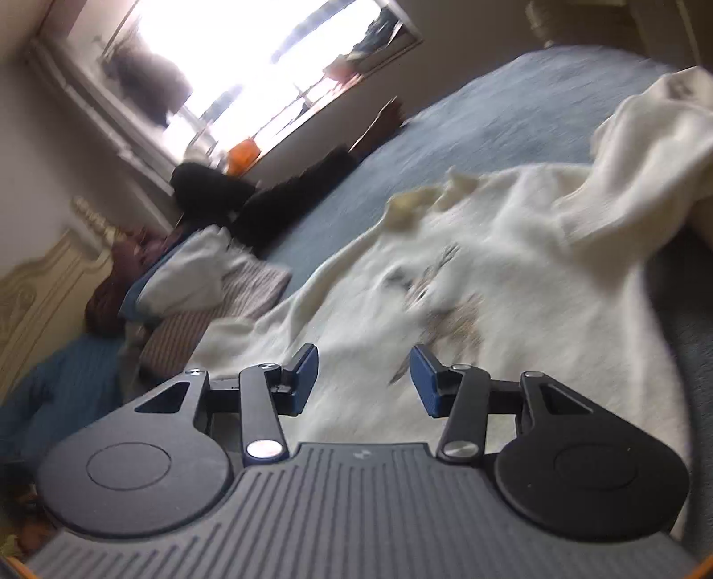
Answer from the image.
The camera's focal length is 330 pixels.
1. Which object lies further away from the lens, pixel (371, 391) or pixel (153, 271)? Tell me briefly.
pixel (153, 271)
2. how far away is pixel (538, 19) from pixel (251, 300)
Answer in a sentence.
It comes to 1124 millimeters.
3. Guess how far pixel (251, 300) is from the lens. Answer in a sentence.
That's 665 millimeters.
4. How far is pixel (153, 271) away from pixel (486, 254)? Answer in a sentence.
I get 704 millimeters.
